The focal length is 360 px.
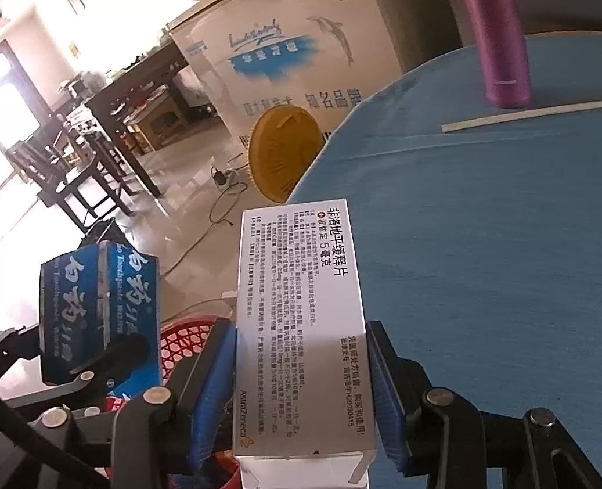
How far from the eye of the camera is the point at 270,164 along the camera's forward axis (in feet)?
3.71

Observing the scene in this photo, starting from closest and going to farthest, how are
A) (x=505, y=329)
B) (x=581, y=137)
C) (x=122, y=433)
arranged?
(x=122, y=433) → (x=505, y=329) → (x=581, y=137)

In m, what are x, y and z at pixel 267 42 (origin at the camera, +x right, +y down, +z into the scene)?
(-0.119, -0.743, 1.162)

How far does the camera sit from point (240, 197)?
1.74 metres

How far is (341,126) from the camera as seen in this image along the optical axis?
0.48 metres

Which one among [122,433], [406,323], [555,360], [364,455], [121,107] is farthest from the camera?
[121,107]

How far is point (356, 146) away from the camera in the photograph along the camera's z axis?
432mm

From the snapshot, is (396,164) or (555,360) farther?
(396,164)

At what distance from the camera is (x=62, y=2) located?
9.347 ft

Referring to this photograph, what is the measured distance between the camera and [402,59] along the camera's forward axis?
0.94m

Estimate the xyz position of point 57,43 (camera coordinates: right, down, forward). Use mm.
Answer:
(-3490, -2857, 3638)

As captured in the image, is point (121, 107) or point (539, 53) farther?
point (121, 107)

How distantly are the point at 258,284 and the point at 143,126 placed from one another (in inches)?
133.68

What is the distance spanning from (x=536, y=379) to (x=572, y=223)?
0.14 metres

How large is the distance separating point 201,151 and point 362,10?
1826mm

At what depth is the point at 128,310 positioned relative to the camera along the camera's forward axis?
18.3 centimetres

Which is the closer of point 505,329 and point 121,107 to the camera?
point 505,329

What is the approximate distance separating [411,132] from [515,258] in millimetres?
228

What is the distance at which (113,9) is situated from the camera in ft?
8.25

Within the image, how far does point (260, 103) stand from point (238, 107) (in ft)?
0.50

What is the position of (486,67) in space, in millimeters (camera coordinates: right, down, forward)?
(226, -211, 351)

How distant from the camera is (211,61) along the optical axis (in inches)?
55.93

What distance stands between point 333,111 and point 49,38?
5.02m
